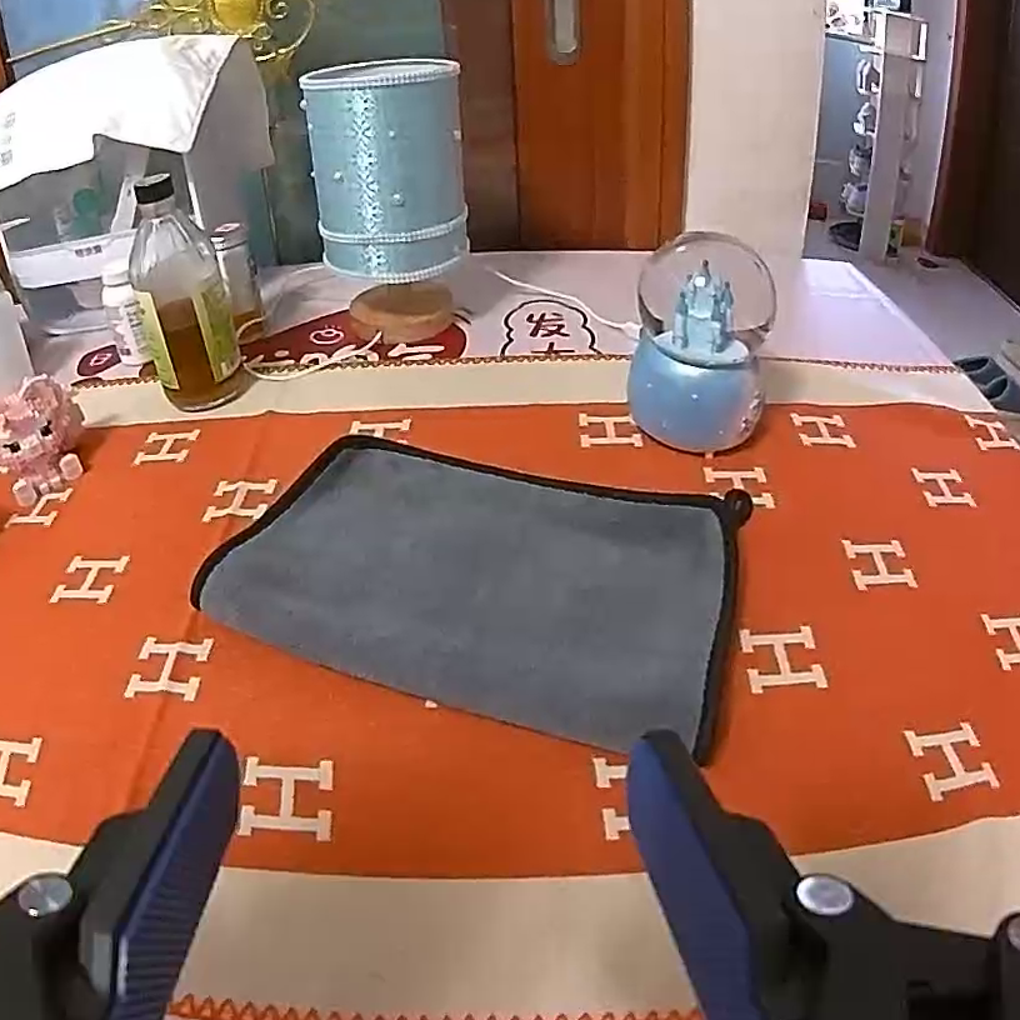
Checking: how far is the grey towel located at x=570, y=610 from my camera right now in cm?
Answer:
42.1 cm
How long do you think the grey towel located at x=570, y=610 is in cm?
Answer:
29.7 cm
I want to know how far the blue snow globe located at x=703, y=289 is from the grey towel located at x=570, y=610. Measure in cm.
Answer:
24.2 cm
